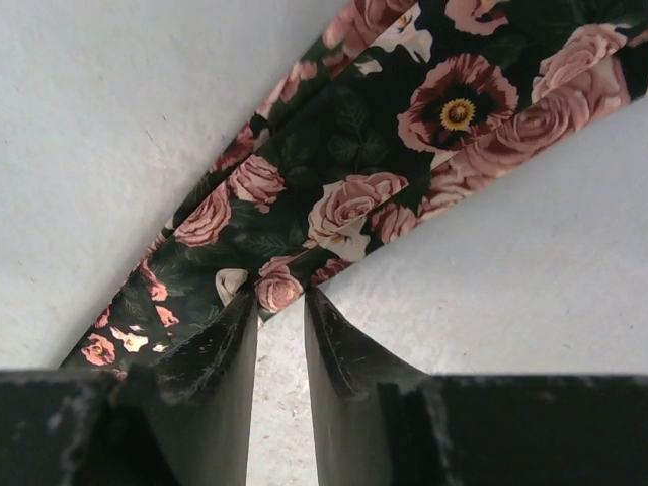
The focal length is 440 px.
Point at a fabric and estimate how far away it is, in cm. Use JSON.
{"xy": [436, 88], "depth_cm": 9.8}
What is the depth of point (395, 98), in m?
0.100
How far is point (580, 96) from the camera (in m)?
0.096
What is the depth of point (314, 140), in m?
0.109
